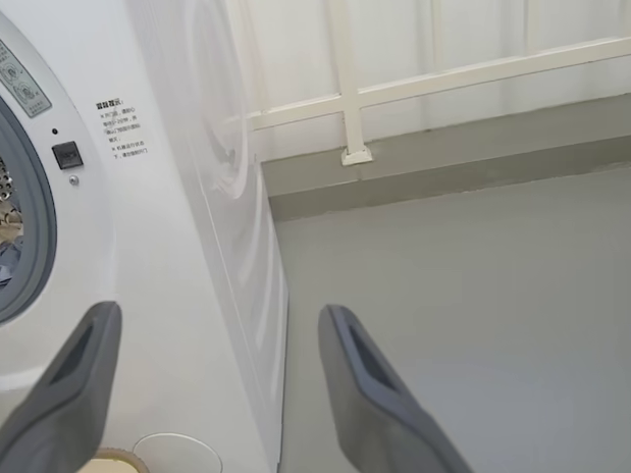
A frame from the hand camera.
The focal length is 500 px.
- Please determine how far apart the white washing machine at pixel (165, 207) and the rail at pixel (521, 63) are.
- 100.4 cm.
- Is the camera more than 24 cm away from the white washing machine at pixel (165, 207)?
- Yep.
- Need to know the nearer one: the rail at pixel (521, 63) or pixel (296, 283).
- Pixel (296, 283).
